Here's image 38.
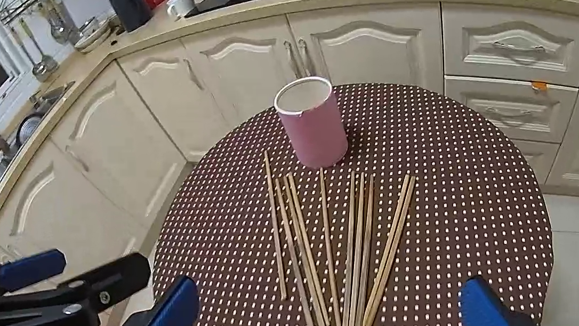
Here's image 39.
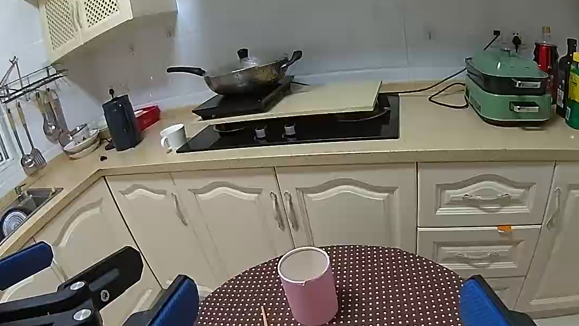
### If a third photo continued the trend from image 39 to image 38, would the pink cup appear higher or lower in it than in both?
Higher

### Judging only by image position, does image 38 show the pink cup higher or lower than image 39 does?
Higher

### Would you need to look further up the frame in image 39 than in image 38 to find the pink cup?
No

